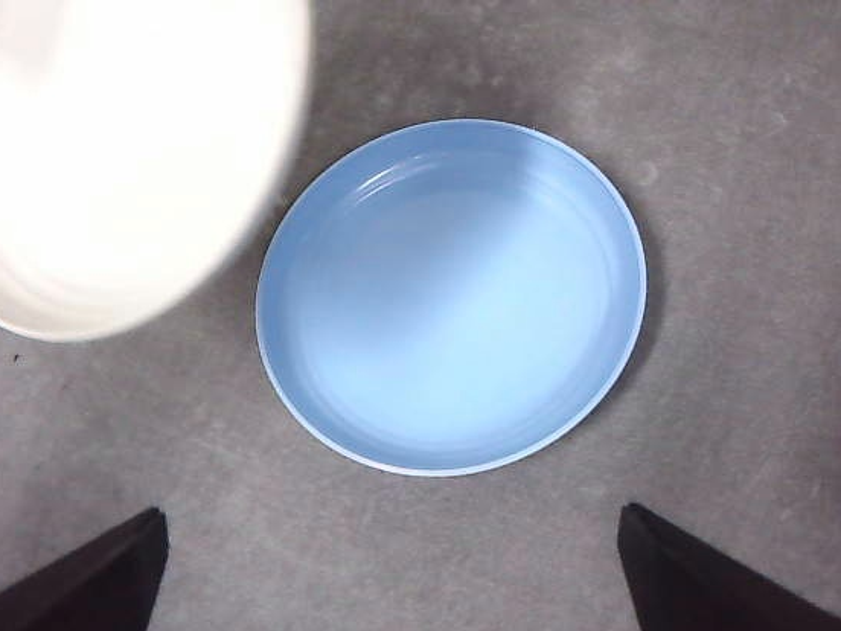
What lateral offset do the fingertips have to make up to be aligned with the white plate at (92, 153)? I need it in cm. No need to be exact. Reply in plain English. Answer: To line the gripper up with the white plate at (92, 153), it needs to move 13 centimeters left.
What lateral offset do the fingertips have to make up to be aligned with the blue plate at (453, 297)? I need it in cm. No need to be exact. Reply in plain English. Answer: To line the gripper up with the blue plate at (453, 297), it needs to move 3 centimeters right.
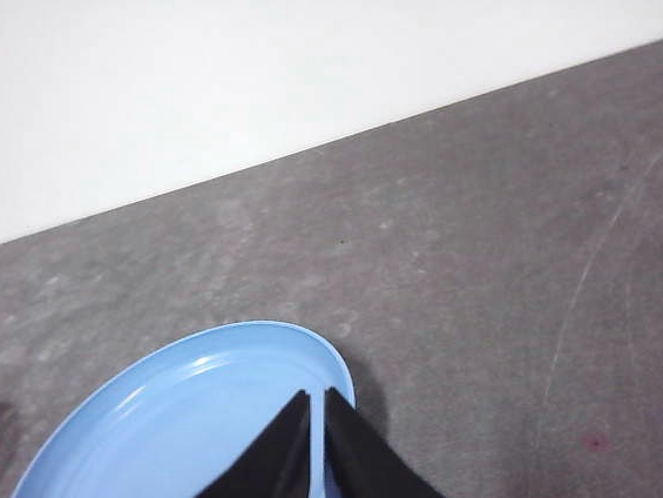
What lateral offset do the fingertips have to make up to be aligned with the blue plate at (163, 452)? I need it in cm. No need to be exact. Reply in plain English. Answer: To line the gripper up with the blue plate at (163, 452), it needs to move 9 centimeters left.
